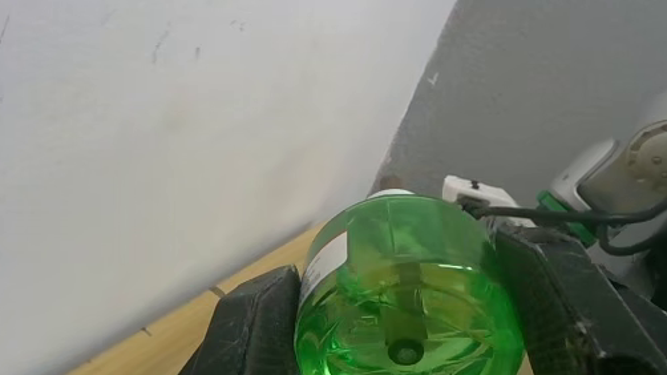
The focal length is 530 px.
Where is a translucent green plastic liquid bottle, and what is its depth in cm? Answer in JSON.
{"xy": [408, 338], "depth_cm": 9.5}
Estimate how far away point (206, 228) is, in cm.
36.5
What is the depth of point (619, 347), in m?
0.063
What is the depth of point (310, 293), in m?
0.097
